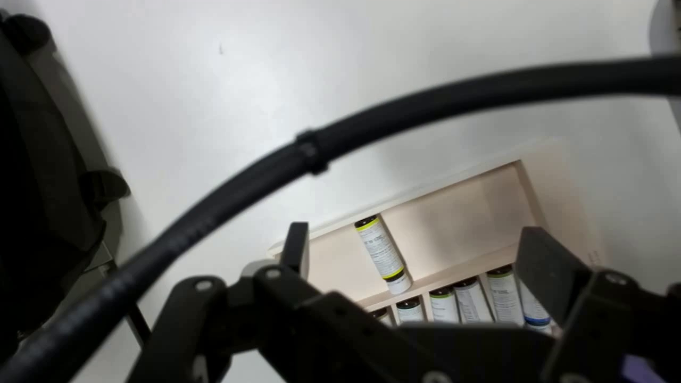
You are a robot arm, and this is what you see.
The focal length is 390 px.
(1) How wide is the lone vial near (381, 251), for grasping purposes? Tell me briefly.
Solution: In reality, the lone vial near (381, 251) is 0.026 meters wide.
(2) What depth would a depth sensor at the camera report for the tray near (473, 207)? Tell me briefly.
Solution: The depth of the tray near (473, 207) is 0.377 meters.
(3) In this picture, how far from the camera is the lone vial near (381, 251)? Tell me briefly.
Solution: The lone vial near (381, 251) has a depth from the camera of 0.369 meters.
